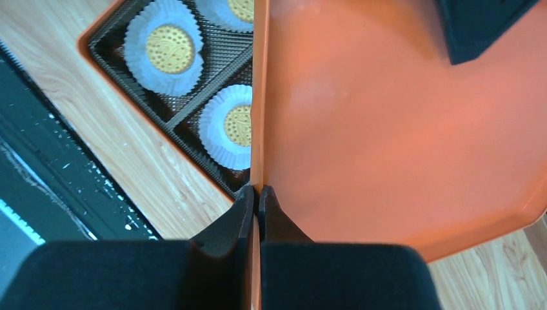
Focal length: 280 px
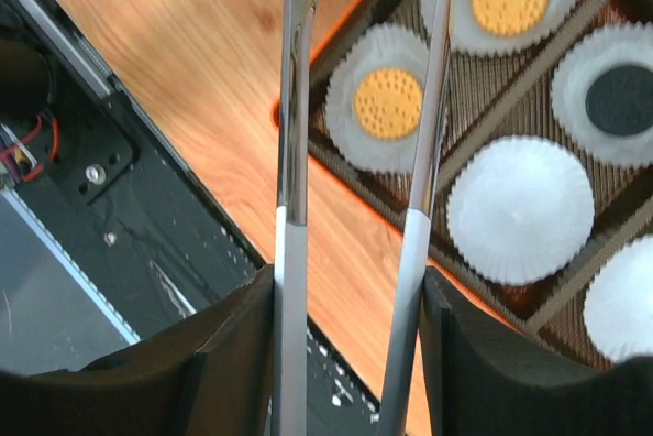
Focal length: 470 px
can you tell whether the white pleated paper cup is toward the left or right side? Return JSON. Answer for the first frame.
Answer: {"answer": "left"}
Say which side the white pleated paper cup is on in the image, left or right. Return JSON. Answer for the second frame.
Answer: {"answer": "right"}
